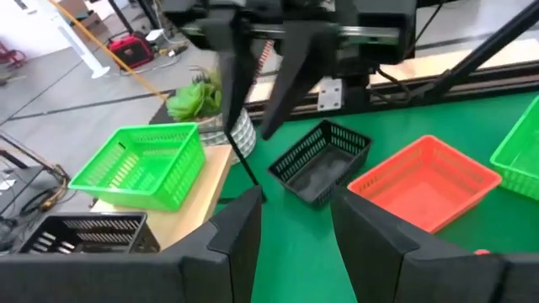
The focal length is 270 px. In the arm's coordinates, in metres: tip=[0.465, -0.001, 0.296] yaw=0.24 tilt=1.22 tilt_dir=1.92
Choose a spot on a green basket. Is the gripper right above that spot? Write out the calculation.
Green basket: at (139, 173)
Going straight down, the gripper lands: below the picture
Offset right in the picture: about -0.259 m
Offset up in the picture: about 0.217 m
Picture right, in the arm's axes = (cos(yaw), sin(yaw)) = (cos(0.24), sin(0.24)) = (0.971, 0.238)
Picture up, in the arm's axes = (-sin(yaw), cos(yaw)) = (-0.238, 0.971)
Move = offset right * picture right + offset up * picture up = -0.259 * (0.971, 0.238) + 0.217 * (-0.238, 0.971) = (-0.303, 0.149) m
Goal = tip + move = (0.465, -0.001) + (-0.303, 0.149) = (0.162, 0.148) m
Distance to move = sqrt((-0.303)^2 + 0.149^2) = 0.338 m
Lined up (within 0.02 m)? 0.338 >= 0.02, so no
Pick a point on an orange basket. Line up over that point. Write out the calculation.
Orange basket: at (429, 183)
Going straight down, the gripper lands: below the picture
Offset right in the picture: about 0.156 m
Offset up in the picture: about 0.213 m
Picture right, in the arm's axes = (cos(yaw), sin(yaw)) = (cos(0.24), sin(0.24)) = (0.971, 0.238)
Picture up, in the arm's axes = (-sin(yaw), cos(yaw)) = (-0.238, 0.971)
Move = offset right * picture right + offset up * picture up = 0.156 * (0.971, 0.238) + 0.213 * (-0.238, 0.971) = (0.101, 0.244) m
Goal = tip + move = (0.465, -0.001) + (0.101, 0.244) = (0.566, 0.243) m
Distance to move = sqrt(0.101^2 + 0.244^2) = 0.264 m
Lined up already (within 0.02 m)? 0.264 >= 0.02, so no
